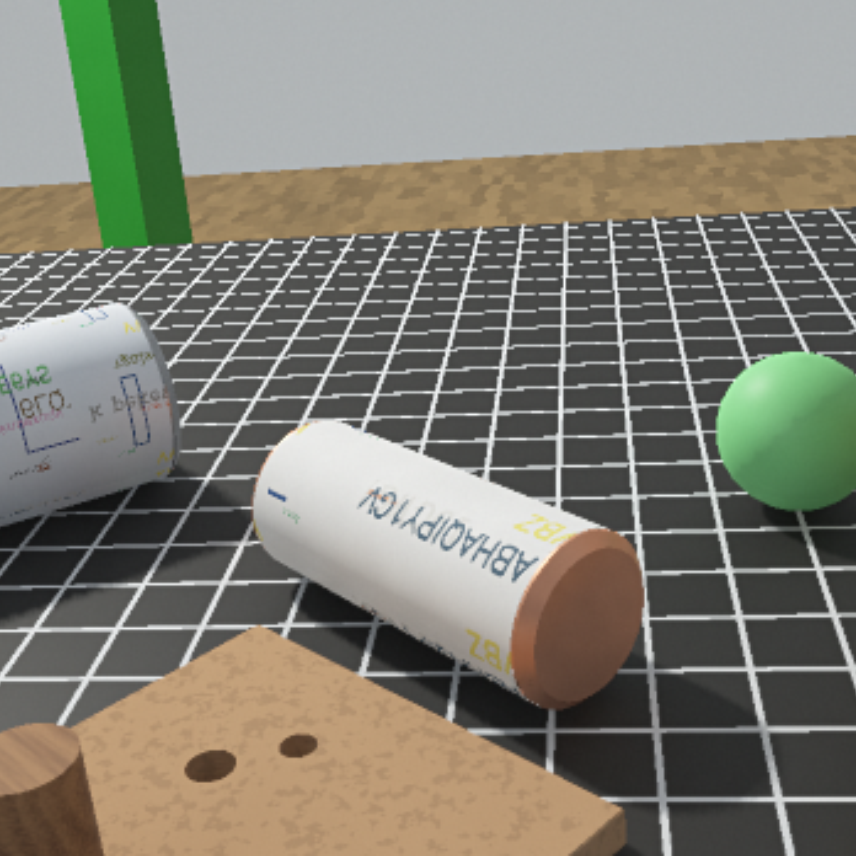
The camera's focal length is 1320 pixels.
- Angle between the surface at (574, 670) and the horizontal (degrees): 90
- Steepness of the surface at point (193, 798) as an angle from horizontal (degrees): 0
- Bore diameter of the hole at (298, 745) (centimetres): 1.1
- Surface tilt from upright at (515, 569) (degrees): 51
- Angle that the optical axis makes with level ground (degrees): 23
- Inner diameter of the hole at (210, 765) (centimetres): 1.4
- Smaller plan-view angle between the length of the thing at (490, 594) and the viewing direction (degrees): 39
